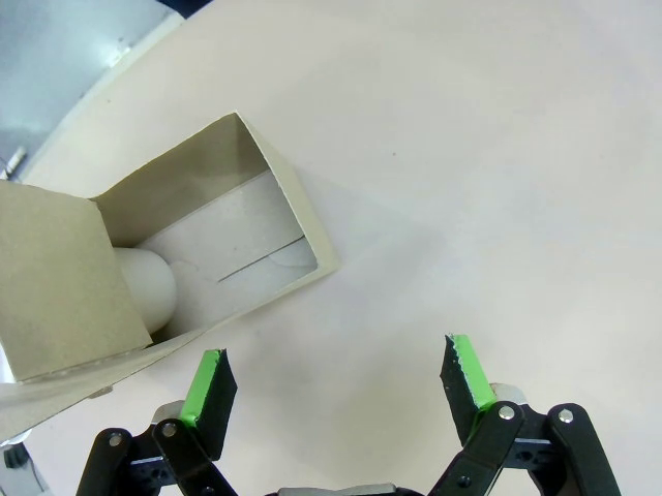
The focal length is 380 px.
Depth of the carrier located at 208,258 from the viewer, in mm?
The depth is 256mm.
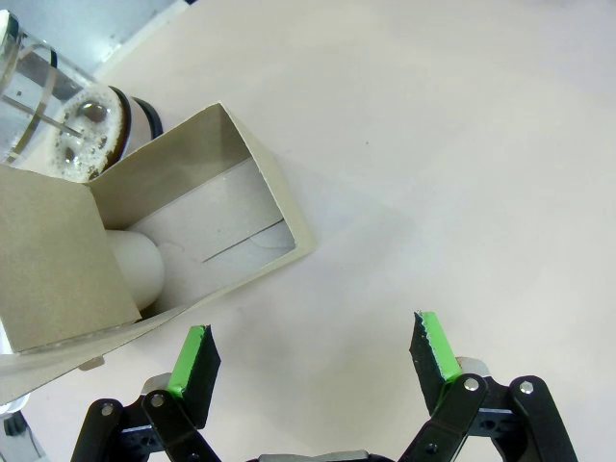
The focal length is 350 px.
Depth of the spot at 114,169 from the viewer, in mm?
The depth is 163mm.
